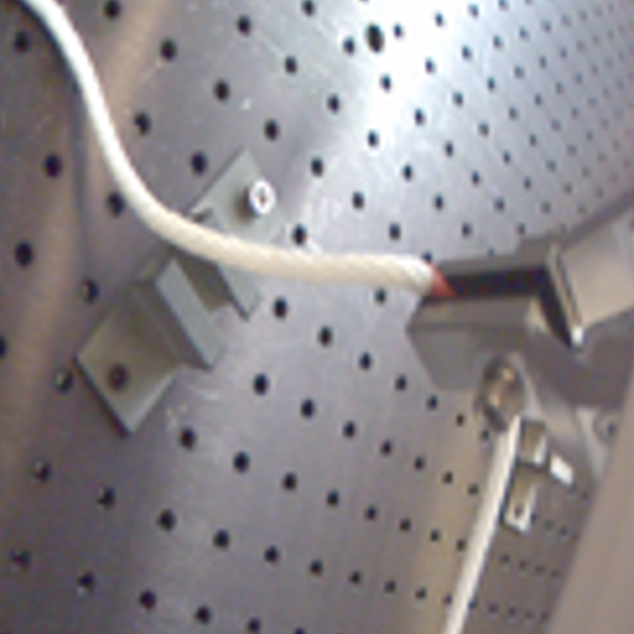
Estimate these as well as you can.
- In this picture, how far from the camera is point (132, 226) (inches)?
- I'd say 7.2in.
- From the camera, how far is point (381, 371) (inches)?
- Estimated at 10.0in.
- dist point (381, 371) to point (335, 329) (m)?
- Approximately 0.032m.
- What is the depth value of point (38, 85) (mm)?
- 162mm from the camera.
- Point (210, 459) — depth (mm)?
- Roughly 204mm.
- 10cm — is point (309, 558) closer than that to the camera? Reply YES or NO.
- NO
